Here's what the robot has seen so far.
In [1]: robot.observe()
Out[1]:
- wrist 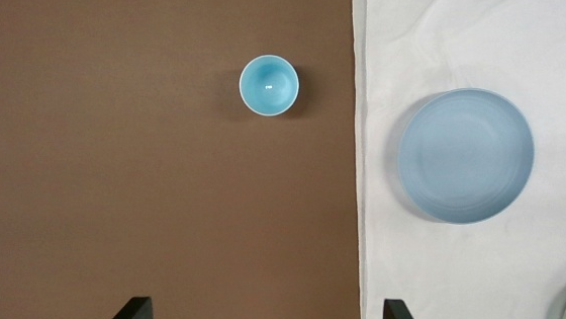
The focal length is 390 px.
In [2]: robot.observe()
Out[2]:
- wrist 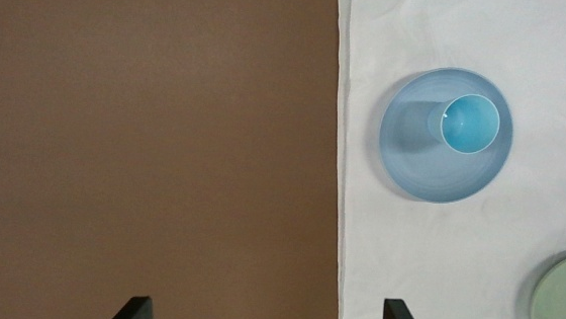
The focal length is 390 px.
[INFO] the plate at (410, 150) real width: 7.8 inches
